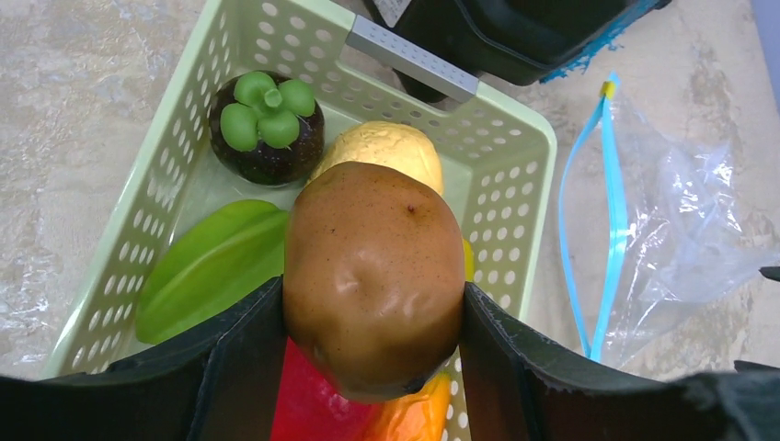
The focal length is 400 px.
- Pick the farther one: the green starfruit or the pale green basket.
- the pale green basket
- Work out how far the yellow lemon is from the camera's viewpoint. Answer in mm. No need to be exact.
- ~222 millimetres
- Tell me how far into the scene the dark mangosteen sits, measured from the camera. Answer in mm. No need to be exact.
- ~200 millimetres
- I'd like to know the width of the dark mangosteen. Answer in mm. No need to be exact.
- ~60 millimetres
